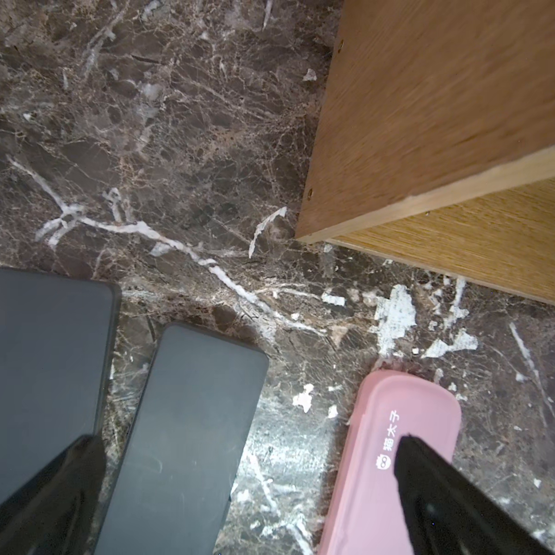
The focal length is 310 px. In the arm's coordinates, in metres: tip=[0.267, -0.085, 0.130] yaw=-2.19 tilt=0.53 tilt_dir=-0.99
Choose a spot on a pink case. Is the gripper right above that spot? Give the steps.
Pink case: pixel (402, 401)
Spot straight below the gripper: (217, 370)
Error right in the picture ≈ 0.127 m
Error up in the picture ≈ -0.028 m
Picture right, in the arm's axes = (cos(yaw), sin(yaw)) = (cos(-2.19), sin(-2.19)) = (-0.580, -0.814)
Picture up, in the arm's axes = (-sin(yaw), cos(yaw)) = (0.814, -0.580)
Move = error right × picture right + error up × picture up = 0.127 × (-0.580, -0.814) + (-0.028) × (0.814, -0.580) = (-0.096, -0.087) m
Goal = tip + move = (0.267, -0.085) + (-0.096, -0.087) = (0.171, -0.172) m
Distance to move = √((-0.096)² + (-0.087)²) = 0.130 m
Lined up (within 0.02 m)? 0.130 ≥ 0.02, so no
